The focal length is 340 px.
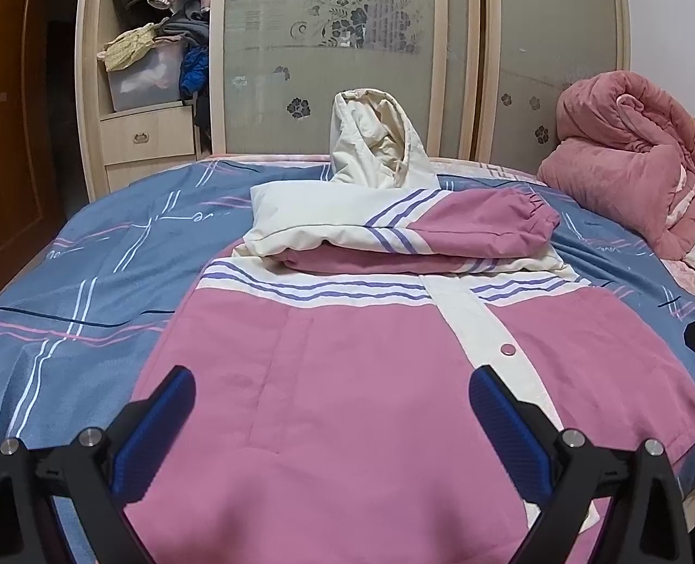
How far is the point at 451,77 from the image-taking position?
1.031 metres

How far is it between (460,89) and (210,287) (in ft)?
3.912

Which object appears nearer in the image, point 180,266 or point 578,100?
point 180,266

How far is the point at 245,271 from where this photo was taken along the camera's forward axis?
1.101 feet

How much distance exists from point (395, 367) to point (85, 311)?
1.079 ft

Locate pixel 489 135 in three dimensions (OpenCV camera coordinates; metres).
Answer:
(0.560, -0.563, 1.135)

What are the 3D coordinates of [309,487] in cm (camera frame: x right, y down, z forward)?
(-2.0, 11.5, 16.2)

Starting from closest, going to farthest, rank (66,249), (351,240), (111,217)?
(351,240)
(66,249)
(111,217)

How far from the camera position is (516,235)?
0.414m

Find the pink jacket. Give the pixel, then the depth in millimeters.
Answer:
(373, 416), 209 millimeters

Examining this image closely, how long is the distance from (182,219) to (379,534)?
0.526m

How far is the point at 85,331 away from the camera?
10.59 inches

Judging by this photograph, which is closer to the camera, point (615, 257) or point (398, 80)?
point (615, 257)

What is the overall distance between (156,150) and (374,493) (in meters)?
1.338

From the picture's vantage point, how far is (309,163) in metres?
1.034

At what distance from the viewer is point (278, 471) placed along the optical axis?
167mm

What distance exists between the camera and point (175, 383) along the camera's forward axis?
0.097 metres

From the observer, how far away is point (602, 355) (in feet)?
0.864
